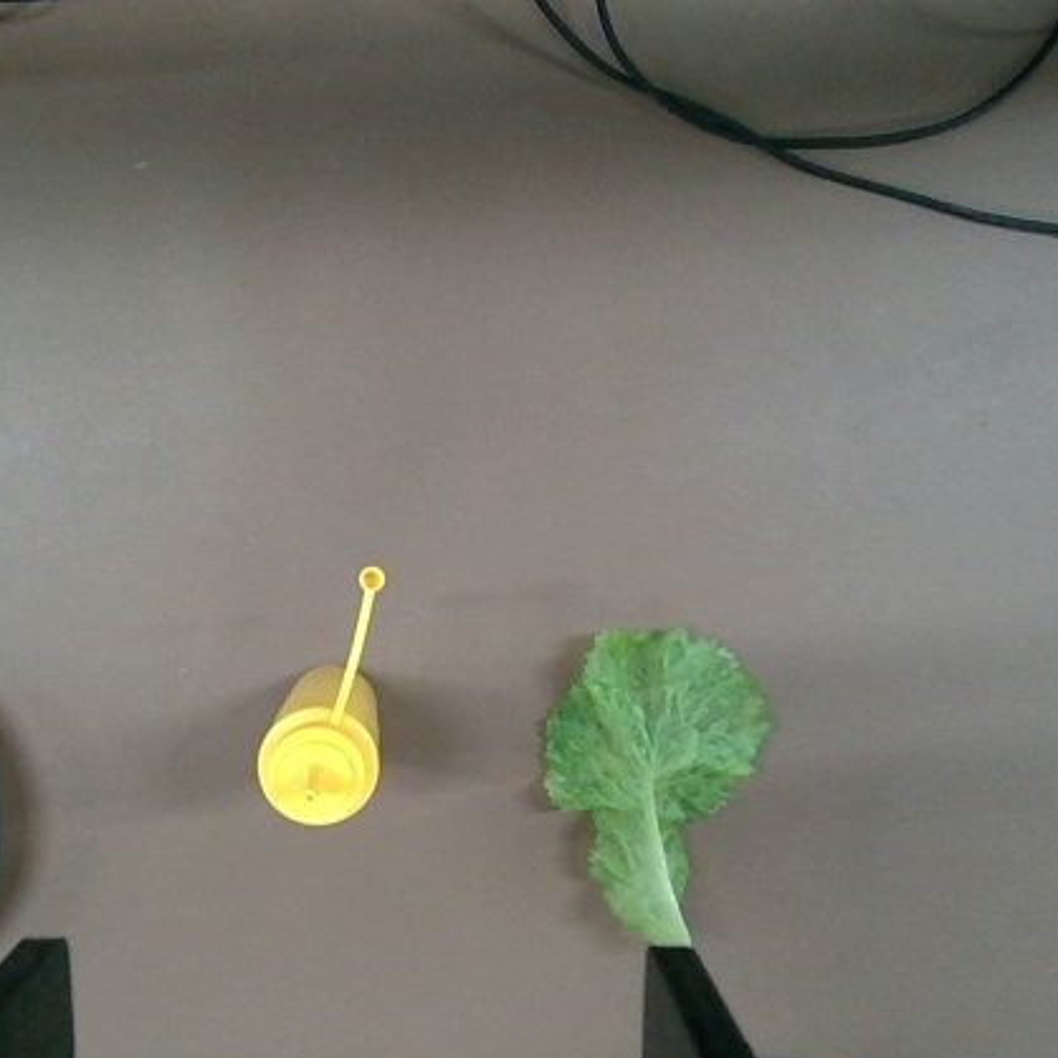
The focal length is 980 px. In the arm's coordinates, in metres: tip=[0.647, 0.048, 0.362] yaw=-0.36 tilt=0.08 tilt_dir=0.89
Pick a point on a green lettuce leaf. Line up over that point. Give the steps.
Green lettuce leaf: pixel (659, 732)
Where the gripper would land: (389, 695)
Gap right in the image ≈ 0.141 m
Gap up in the image ≈ -0.021 m
Image right, in the arm's axes = (cos(yaw), sin(yaw)) = (cos(-0.36), sin(-0.36)) = (0.936, -0.352)
Image up, in the arm's axes = (-sin(yaw), cos(yaw)) = (0.352, 0.936)
Move = gap right × image right + gap up × image up = 0.141 × (0.936, -0.352) + (-0.021) × (0.352, 0.936) = (0.125, -0.069) m
New position = tip + move = (0.647, 0.048) + (0.125, -0.069) = (0.772, -0.021) m
Distance to move = √(0.125² + (-0.069)²) = 0.143 m
Lined up before the move (within 0.02 m)? 0.143 ≥ 0.02, so no
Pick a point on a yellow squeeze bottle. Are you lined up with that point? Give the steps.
Yellow squeeze bottle: pixel (320, 747)
Where the gripper would land: (389, 695)
Gap right in the image ≈ -0.025 m
Gap up in the image ≈ -0.001 m
Image right, in the arm's axes = (cos(yaw), sin(yaw)) = (cos(-0.36), sin(-0.36)) = (0.936, -0.352)
Image up, in the arm's axes = (-sin(yaw), cos(yaw)) = (0.352, 0.936)
Move = gap right × image right + gap up × image up = -0.025 × (0.936, -0.352) + (-0.001) × (0.352, 0.936) = (-0.024, 0.008) m
New position = tip + move = (0.647, 0.048) + (-0.024, 0.008) = (0.623, 0.056) m
Distance to move = √((-0.024)² + 0.008²) = 0.025 m
Lined up (within 0.02 m)? 0.025 ≥ 0.02, so no
